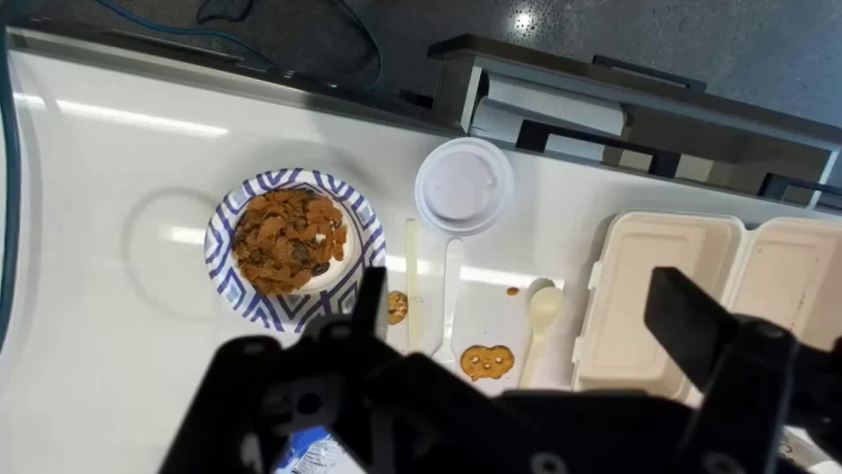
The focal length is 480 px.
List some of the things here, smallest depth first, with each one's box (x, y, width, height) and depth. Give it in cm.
white plastic lid: [415, 138, 99, 98]; 45.7 cm
blue patterned paper bowl: [205, 168, 181, 164]; 45.9 cm
round brown cookie: [460, 345, 54, 36]; 52.2 cm

